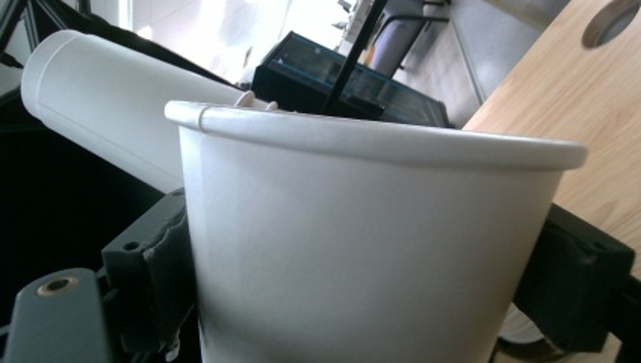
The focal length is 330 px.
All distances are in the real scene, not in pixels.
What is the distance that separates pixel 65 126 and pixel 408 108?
1.795 meters

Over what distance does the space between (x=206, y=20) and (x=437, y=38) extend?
2.363m

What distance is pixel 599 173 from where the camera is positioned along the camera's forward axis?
244 mm

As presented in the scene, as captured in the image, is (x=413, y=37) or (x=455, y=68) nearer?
(x=455, y=68)

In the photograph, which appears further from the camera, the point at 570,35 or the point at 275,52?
the point at 275,52

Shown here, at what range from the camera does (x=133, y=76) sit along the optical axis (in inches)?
7.04

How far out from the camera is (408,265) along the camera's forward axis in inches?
2.10

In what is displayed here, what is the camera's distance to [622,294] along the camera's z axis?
0.062 m

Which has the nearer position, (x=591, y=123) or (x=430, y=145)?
(x=430, y=145)

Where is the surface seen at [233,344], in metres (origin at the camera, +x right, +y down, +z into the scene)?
(-0.018, 0.034, 0.068)

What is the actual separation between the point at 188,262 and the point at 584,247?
83 millimetres

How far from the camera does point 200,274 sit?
70 millimetres

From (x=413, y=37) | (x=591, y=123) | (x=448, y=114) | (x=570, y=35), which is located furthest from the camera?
(x=413, y=37)

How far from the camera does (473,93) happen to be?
1911 mm

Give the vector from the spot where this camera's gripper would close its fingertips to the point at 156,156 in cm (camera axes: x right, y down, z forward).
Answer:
(-9.8, -2.0, 6.8)

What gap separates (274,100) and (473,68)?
1314 millimetres

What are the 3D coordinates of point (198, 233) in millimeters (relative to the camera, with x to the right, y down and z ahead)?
(-24, 10, 65)

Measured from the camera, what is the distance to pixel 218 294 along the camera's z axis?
6.6 cm

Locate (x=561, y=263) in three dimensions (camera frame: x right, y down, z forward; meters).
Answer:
(0.050, 0.017, 0.067)

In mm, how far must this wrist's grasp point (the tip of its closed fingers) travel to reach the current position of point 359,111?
1475

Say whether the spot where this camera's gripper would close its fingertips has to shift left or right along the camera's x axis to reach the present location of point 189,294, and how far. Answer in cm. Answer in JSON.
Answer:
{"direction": "left", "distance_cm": 3.9}

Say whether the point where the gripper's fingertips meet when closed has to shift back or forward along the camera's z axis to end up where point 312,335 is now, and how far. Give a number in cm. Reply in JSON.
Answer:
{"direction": "back", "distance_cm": 5.3}

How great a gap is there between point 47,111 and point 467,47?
2.562 metres

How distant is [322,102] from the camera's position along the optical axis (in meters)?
1.511

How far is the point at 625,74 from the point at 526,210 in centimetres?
29.9

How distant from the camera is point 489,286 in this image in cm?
6.0

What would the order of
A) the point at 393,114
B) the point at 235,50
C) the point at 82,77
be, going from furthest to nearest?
the point at 235,50 > the point at 393,114 > the point at 82,77
